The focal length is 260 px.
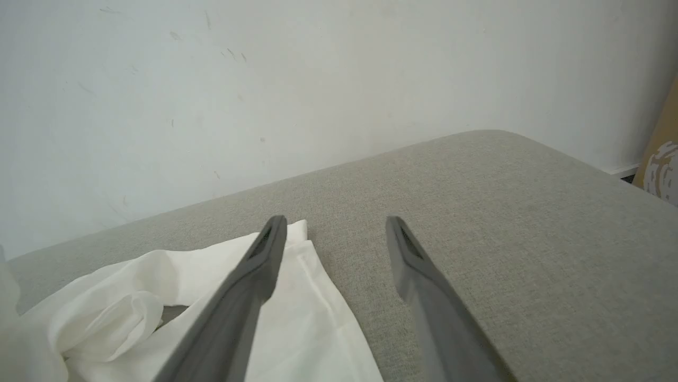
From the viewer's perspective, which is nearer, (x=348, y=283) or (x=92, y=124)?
(x=348, y=283)

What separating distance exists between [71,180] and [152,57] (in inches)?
13.71

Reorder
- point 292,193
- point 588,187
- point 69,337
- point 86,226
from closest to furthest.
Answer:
point 69,337 → point 588,187 → point 292,193 → point 86,226

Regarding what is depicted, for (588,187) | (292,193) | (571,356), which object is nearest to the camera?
(571,356)

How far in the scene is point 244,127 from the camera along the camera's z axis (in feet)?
1.724

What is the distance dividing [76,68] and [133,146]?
158mm

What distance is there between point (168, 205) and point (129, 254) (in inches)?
11.76

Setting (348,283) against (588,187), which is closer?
(348,283)

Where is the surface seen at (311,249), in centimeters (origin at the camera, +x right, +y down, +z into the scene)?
(-2.3, 5.2, 23.5)

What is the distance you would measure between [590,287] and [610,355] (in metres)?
0.049

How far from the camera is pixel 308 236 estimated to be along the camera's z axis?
28.3 cm

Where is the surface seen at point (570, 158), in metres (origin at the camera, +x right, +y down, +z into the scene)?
(0.298, -0.042, 0.323)

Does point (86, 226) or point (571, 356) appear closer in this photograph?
point (571, 356)

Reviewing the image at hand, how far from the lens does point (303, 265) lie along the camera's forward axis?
0.748 ft

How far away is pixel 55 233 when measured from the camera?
24.26 inches

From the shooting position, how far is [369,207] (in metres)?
0.307

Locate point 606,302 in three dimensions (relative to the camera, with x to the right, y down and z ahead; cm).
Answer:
(17.6, 7.2, 16.1)

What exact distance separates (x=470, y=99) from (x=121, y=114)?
0.690 metres

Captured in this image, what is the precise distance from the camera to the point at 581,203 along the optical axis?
9.59 inches

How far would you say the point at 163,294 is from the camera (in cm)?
22.8

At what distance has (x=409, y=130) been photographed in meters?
0.561

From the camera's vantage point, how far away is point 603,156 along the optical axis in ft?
2.099

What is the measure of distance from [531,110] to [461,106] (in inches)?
6.55
